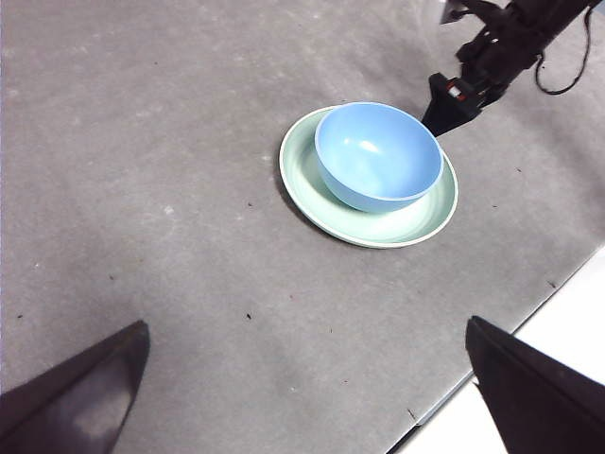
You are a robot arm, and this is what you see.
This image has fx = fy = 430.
### Distance from the end of the fingers to the blue bowl at (381, 160), please. I need it in meters. A rough figure will do.
0.40

### How far forward until the jaws are level with the green plate at (412, 224)? I need it in meters. A rough figure will do.
0.33

### Give me the side offset to the green plate at (412, 224), measured from the fingertips. I need it in meters. A rough figure will do. Use signs: + is right.
0.11

